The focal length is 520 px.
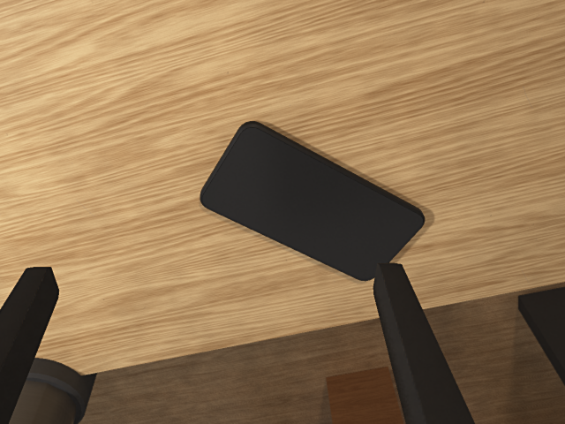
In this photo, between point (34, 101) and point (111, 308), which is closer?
point (34, 101)

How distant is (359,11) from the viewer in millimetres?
315

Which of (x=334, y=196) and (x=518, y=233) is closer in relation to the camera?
(x=334, y=196)

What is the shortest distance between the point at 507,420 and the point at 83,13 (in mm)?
2026

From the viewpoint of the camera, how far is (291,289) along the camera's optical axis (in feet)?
1.428

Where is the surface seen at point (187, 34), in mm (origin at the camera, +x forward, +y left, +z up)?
(316, 59, 109)

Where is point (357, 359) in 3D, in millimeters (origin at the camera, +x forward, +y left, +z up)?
(1688, -241, -473)

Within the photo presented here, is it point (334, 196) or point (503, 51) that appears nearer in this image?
point (503, 51)

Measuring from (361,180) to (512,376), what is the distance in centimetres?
166.0

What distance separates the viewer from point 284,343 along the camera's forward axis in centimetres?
163.4

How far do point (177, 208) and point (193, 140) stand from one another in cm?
5.8

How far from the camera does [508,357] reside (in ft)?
5.618

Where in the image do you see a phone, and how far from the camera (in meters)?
[308,202], 0.379 meters

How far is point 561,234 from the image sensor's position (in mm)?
417

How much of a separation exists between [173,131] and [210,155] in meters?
0.031

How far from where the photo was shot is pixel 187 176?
14.60 inches

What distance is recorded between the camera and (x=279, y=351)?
1653 millimetres

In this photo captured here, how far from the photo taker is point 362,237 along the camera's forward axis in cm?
39.8
